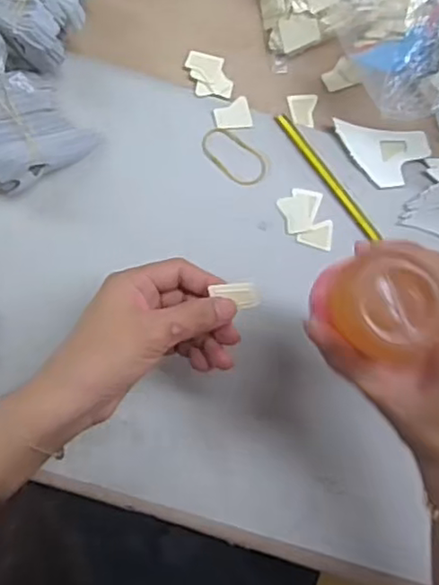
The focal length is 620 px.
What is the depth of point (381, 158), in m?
0.48
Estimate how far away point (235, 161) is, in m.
0.48
